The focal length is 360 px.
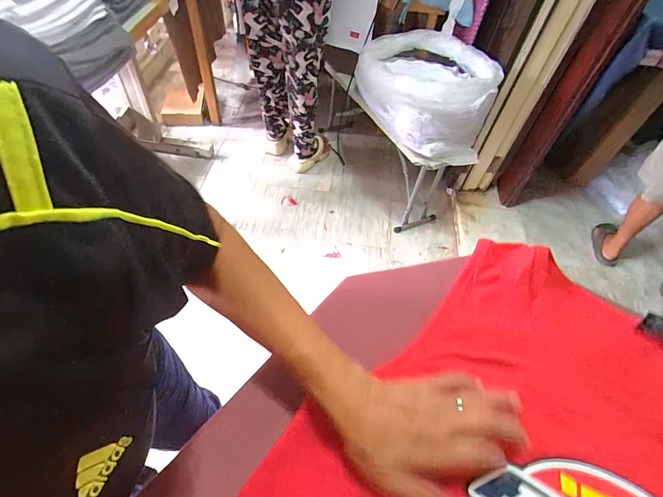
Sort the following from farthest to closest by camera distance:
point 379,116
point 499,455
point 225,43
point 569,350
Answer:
point 225,43 → point 379,116 → point 569,350 → point 499,455

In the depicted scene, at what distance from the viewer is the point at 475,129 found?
4.341 ft

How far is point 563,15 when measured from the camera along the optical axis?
121.9cm

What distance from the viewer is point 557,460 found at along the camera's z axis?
323mm

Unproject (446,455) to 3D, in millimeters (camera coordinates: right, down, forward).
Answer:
(94, 170, 295)

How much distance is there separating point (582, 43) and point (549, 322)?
133.8 cm

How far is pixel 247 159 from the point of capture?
1.859 m

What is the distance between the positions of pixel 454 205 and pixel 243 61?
1692 millimetres

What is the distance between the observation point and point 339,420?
313mm

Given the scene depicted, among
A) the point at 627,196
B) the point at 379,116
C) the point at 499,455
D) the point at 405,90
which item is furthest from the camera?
the point at 627,196

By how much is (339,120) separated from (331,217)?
26.62 inches

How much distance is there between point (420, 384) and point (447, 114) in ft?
3.544

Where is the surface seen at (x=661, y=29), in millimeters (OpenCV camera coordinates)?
(1010, -670, 1099)

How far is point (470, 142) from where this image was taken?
1344 millimetres

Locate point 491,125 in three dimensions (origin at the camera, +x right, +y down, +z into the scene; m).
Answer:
(0.657, -0.505, 1.478)

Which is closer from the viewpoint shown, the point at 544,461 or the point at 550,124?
the point at 544,461

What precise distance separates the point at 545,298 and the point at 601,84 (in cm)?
129.4

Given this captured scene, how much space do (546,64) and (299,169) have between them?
3.651ft

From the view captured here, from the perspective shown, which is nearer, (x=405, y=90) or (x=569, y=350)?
(x=569, y=350)

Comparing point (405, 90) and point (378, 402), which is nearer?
point (378, 402)

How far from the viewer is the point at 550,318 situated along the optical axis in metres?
0.408

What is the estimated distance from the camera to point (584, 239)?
1.617 metres

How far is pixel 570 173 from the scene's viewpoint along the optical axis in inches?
63.68
